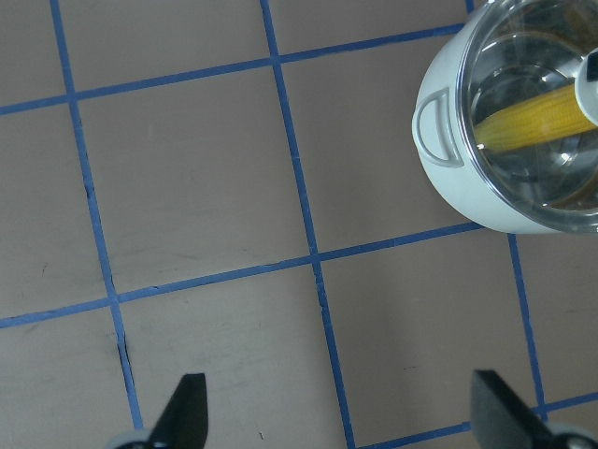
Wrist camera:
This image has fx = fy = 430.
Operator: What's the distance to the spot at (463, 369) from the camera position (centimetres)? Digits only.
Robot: 52.3
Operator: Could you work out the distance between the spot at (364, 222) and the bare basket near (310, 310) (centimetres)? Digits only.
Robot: No bare basket in this image
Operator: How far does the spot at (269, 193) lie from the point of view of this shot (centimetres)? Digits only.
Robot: 50.9
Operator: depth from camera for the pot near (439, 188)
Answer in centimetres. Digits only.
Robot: 48.0
